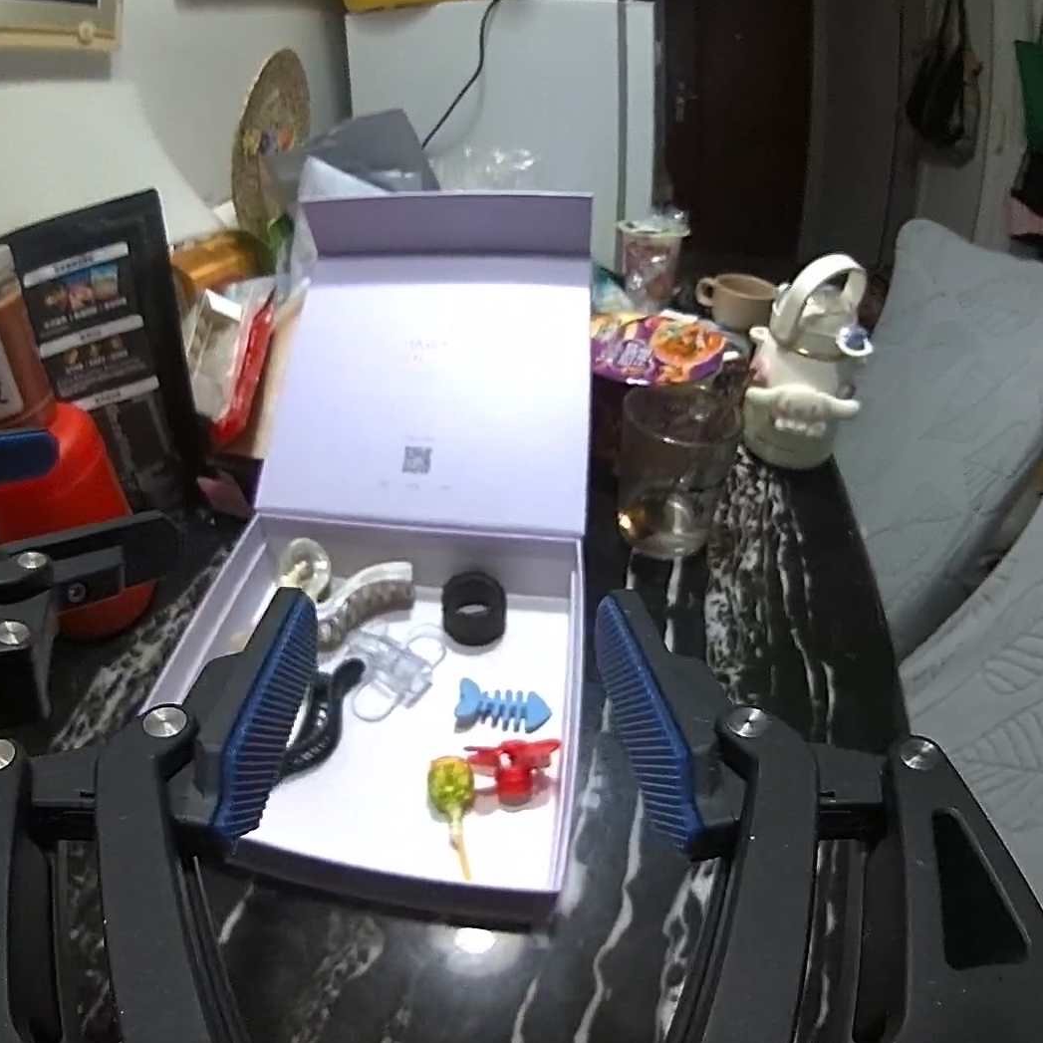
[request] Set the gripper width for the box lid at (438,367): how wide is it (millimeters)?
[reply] The box lid at (438,367): about 219 mm.
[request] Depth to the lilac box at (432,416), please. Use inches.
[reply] Roughly 16.3 in from the viewpoint.
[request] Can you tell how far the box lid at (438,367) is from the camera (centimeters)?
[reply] That's 42.8 cm.
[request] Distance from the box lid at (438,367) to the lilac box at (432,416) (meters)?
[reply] Just about 0.038 m.
